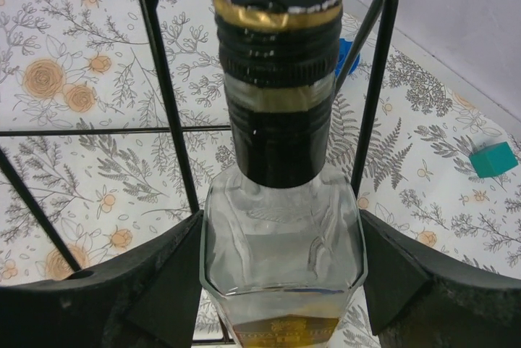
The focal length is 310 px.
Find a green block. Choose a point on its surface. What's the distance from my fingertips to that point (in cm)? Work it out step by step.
Where the fingertips would meet: at (282, 216), depth: about 14.9 cm
Green block: at (493, 159), depth: about 29.5 cm
Ahead = object depth - fingertip depth = 29.5 - 14.9 = 14.6 cm
Right of the fingertips: about 19.9 cm
Down from the fingertips: about -3.5 cm
Distance = sqrt(ahead^2 + right^2 + down^2) = sqrt(14.6^2 + 19.9^2 + (-3.5)^2) = 24.9 cm
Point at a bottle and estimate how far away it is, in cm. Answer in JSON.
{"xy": [284, 259], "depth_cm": 12.0}
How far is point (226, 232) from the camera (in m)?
0.12
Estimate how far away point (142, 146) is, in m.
0.30
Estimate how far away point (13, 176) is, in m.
0.29
